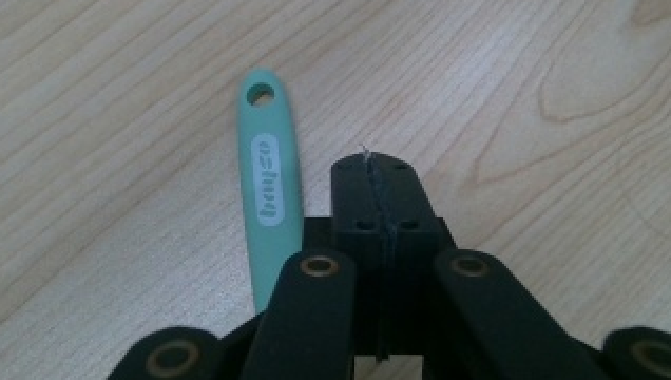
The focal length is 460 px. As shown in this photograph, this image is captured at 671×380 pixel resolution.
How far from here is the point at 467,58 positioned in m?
0.132

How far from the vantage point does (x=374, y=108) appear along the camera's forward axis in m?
0.129

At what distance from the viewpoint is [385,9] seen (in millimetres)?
137

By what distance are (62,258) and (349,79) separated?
92 millimetres

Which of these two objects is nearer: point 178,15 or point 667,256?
point 667,256

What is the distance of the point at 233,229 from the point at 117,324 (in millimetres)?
37

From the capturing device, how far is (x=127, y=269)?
0.387 feet

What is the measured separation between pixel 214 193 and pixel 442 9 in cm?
8.6

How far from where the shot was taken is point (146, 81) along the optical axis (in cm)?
13.2

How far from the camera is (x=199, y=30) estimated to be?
0.136 meters

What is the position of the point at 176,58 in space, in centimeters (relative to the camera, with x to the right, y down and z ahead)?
(-4.8, -4.0, 13.4)

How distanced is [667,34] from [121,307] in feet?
0.556

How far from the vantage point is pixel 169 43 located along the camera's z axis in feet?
0.444

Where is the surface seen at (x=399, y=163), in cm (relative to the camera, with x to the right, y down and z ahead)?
(1.3, -0.6, 9.6)

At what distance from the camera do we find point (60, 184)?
124 millimetres

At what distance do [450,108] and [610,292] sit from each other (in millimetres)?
61

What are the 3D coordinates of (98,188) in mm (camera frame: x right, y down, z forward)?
(-65, 0, 124)

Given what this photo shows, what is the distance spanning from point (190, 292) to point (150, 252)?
0.015m

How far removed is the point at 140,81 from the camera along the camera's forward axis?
5.20 inches

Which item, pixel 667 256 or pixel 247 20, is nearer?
pixel 667 256

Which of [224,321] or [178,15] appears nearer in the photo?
[224,321]
